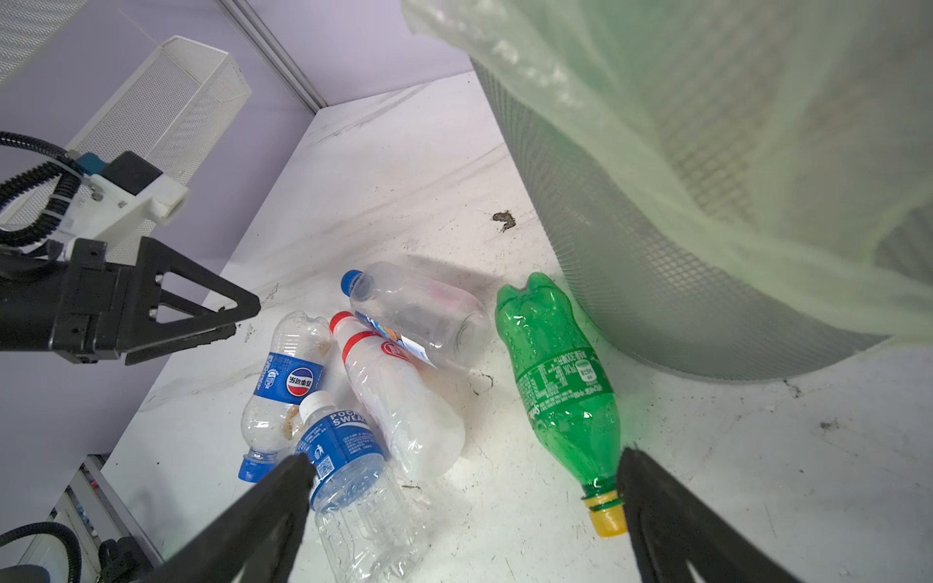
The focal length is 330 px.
The distance from the fingertips to the green bottle near <560, 384> is 130 millimeters.
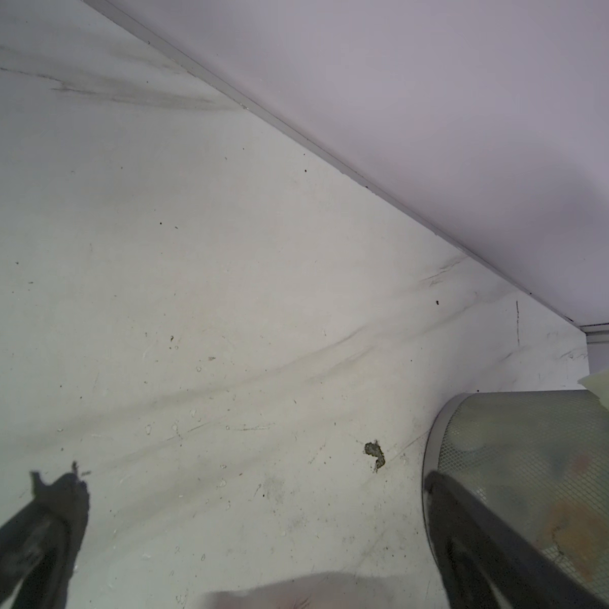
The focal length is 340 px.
The distance from the fingertips to the bin near <572, 474> is 331 millimeters.
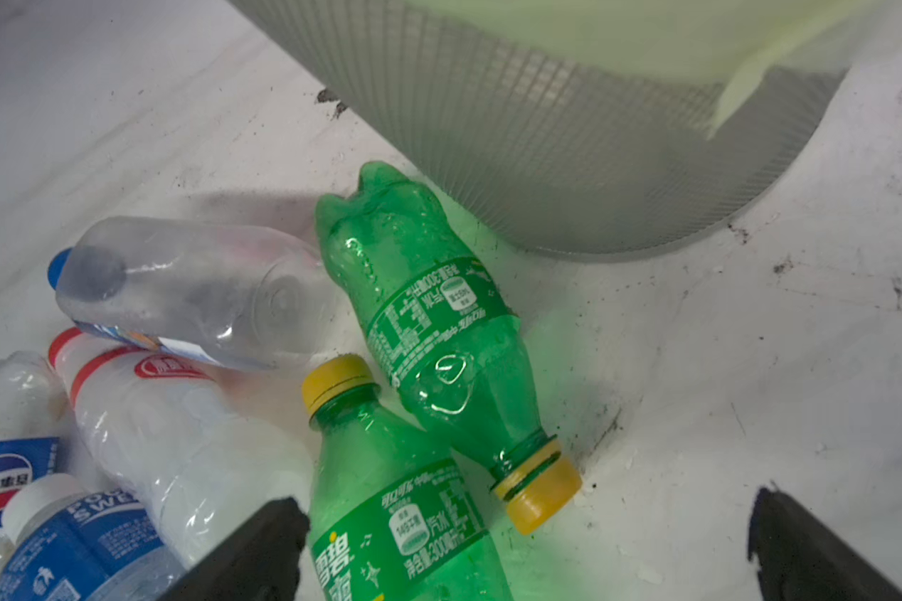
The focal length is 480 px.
The distance from the fingertips to the blue-labelled bottle near <77, 564> is 227 millimeters.
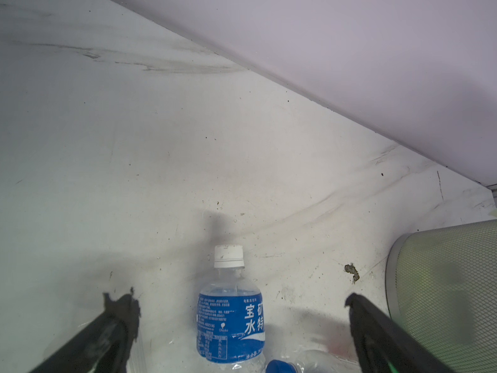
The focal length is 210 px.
The distance from the fingertips to the blue-labelled bottle near <230, 325> is 104 millimeters.
